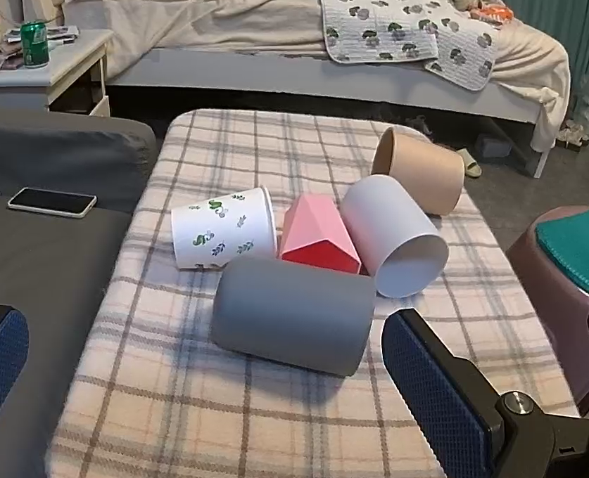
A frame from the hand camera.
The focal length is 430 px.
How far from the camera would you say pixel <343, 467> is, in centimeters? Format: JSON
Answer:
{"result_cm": 24.8}
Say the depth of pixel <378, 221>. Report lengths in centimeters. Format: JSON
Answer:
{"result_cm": 36.5}
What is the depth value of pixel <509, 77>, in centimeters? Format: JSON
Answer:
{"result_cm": 141.7}
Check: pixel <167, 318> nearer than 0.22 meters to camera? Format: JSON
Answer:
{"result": false}
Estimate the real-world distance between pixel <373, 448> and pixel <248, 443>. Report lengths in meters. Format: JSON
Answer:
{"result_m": 0.082}
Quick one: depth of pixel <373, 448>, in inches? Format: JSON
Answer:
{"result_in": 10.3}
